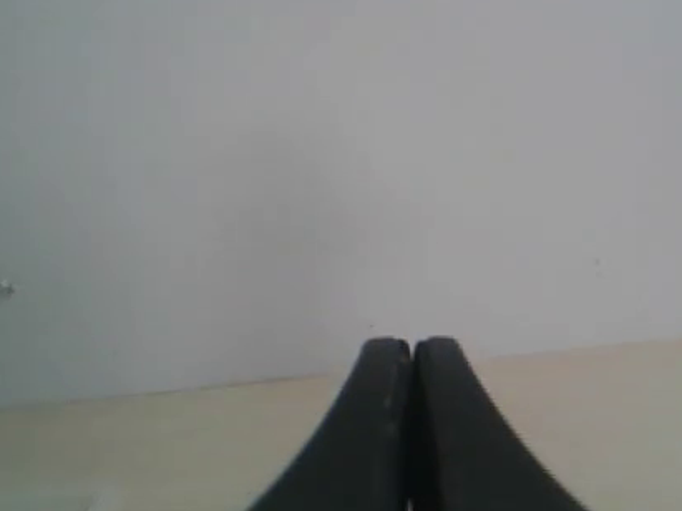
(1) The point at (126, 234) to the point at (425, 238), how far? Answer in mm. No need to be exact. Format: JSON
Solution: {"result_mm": 271}
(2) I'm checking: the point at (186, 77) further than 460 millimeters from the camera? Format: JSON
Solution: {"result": true}
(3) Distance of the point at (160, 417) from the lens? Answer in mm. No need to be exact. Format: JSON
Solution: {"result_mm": 766}
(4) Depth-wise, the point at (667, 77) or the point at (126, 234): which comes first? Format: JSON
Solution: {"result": "point at (667, 77)"}
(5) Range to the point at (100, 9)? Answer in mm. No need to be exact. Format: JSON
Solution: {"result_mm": 699}
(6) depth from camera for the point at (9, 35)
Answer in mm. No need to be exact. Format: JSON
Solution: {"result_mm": 721}
